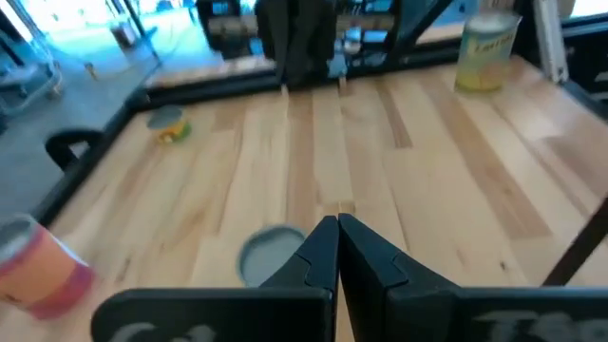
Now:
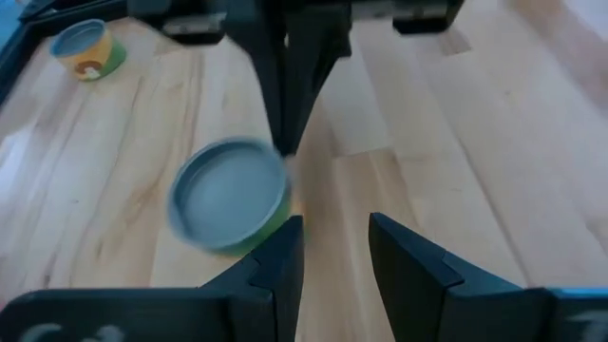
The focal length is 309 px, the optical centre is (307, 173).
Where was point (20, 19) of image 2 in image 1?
[124, 101]
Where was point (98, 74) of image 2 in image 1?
[171, 140]
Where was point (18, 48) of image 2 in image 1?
[120, 120]
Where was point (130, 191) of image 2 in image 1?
[186, 215]
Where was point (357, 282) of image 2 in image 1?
hidden
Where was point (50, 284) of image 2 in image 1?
[129, 270]
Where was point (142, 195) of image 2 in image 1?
[193, 218]
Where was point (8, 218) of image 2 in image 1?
[104, 226]
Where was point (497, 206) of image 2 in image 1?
[408, 239]
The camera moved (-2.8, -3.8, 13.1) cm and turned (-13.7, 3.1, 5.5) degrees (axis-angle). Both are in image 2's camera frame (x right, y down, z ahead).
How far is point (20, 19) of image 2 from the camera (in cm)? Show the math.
Match in image 1: (124, 101)
Lens distortion: small
Corrected for the turn = (124, 101) rotated by (13.7, -3.1, -5.5) degrees = (73, 34)
Disparity in x = 73 − 20 = 53 px
Pixels from centre = 73 − 307 = -234 px
Depth = (focal length × move right − pixels from centre × move ahead) ÷ disparity = (309 × (-2.8) − (-234) × 13.1) ÷ 53 = (-865.2 − (-3065.4)) ÷ 53 = 2200.2 ÷ 53 = 41.5 cm
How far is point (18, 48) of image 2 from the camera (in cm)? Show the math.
Match in image 1: (120, 120)
Lens distortion: small
Corrected for the turn = (120, 120) rotated by (13.7, -3.1, -5.5) degrees = (74, 57)
Disparity in x = 74 − 18 = 56 px
Pixels from centre = 74 − 307 = -233 px
Depth = (focal length × move right − pixels from centre × move ahead) ÷ disparity = (309 × (-2.8) − (-233) × 13.1) ÷ 56 = (-865.2 − (-3052.3)) ÷ 56 = 2187.1 ÷ 56 = 39.1 cm
